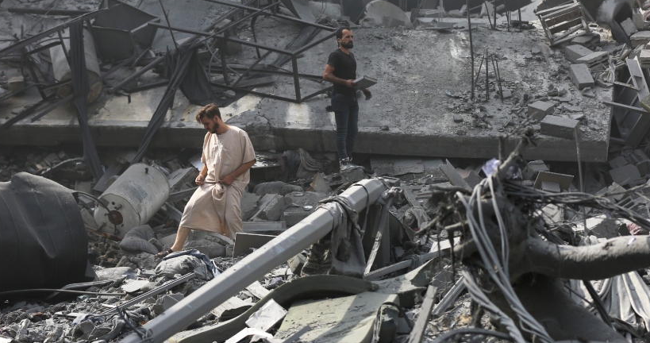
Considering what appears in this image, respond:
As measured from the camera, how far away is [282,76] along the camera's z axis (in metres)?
11.0

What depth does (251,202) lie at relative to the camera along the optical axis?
8930mm

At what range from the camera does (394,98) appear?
10.1 metres

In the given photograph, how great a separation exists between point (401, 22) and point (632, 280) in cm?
966

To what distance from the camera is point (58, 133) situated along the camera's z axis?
34.9ft

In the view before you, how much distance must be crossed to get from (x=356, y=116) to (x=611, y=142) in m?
3.51

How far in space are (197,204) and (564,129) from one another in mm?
4681

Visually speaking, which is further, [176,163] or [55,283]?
[176,163]

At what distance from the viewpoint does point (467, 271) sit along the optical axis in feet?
9.50

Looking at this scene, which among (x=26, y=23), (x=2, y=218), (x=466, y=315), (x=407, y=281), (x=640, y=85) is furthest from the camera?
(x=26, y=23)

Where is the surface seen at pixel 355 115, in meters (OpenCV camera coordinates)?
(0.37, -0.69, 8.70)

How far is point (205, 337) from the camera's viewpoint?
4.34m

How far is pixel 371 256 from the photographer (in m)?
5.30

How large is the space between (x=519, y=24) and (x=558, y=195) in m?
9.43

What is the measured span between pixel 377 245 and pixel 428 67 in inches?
231

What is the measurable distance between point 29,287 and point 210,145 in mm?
2091

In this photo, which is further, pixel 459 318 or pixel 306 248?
pixel 306 248

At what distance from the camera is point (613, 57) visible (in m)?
10.2

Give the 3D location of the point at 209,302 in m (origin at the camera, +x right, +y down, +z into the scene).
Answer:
(-0.64, 0.73, 3.96)

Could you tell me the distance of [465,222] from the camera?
2757 millimetres

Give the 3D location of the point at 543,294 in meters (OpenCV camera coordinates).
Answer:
(0.97, 0.55, 3.13)

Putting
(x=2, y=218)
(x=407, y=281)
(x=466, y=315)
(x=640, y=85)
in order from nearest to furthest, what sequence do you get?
1. (x=466, y=315)
2. (x=407, y=281)
3. (x=2, y=218)
4. (x=640, y=85)

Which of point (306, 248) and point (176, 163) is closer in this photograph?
point (306, 248)
